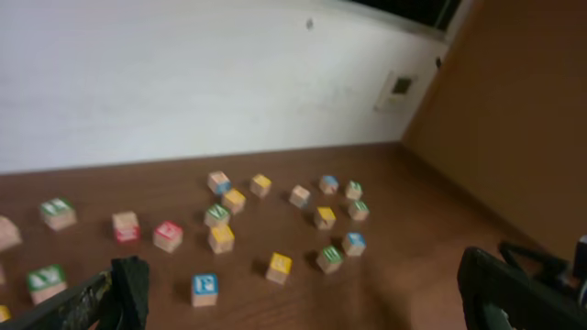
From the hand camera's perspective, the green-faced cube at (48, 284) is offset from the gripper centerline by 8.6 in down.
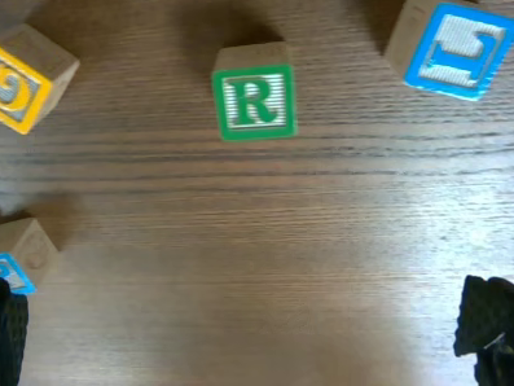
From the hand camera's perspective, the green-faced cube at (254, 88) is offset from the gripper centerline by 1.0 in up.
